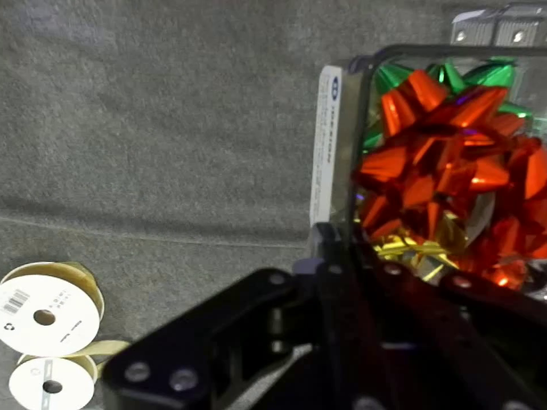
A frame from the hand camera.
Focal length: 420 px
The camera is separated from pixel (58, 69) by 32 cm.
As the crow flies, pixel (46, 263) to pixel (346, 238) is 35 cm.
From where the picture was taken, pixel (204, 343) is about 9 cm away.
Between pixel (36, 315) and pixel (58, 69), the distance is 23 cm.
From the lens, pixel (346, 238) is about 15 cm away.
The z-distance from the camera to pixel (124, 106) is 34 cm.
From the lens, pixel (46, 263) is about 40 cm away.
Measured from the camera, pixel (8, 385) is 45 cm away.
